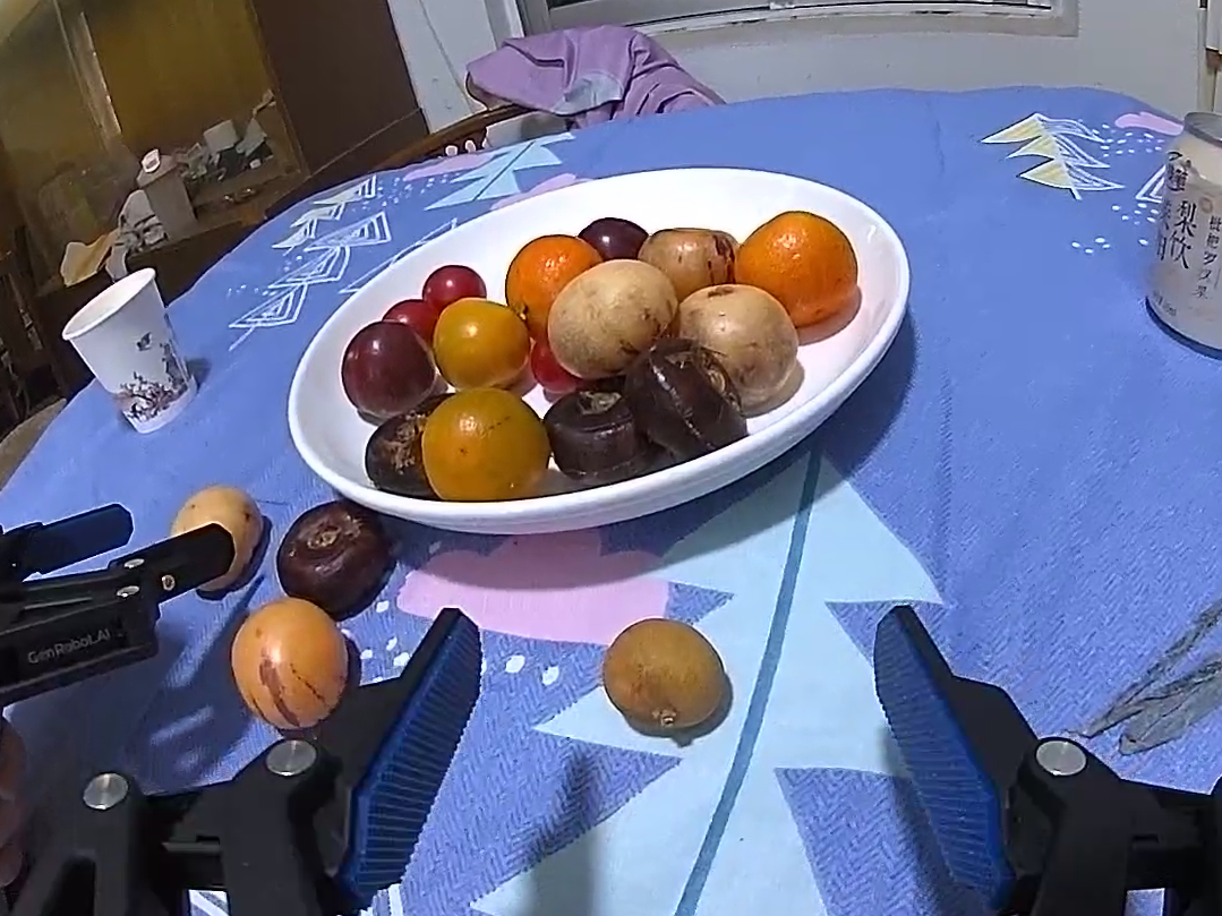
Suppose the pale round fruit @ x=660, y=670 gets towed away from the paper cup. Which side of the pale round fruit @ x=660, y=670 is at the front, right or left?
right
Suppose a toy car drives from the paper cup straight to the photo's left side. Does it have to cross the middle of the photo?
no
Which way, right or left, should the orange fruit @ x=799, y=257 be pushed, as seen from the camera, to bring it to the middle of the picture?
left
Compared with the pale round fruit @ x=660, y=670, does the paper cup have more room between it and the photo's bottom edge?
yes
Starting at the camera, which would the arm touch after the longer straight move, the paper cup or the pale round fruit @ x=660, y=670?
the paper cup
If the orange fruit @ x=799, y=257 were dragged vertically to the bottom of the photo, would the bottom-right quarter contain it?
yes
